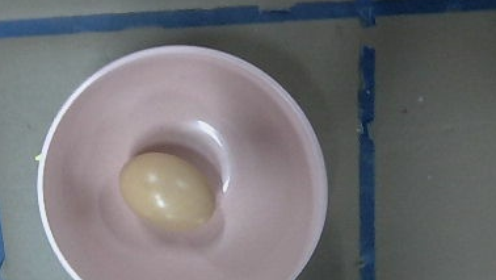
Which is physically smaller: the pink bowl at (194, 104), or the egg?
the egg
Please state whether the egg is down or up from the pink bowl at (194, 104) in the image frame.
down
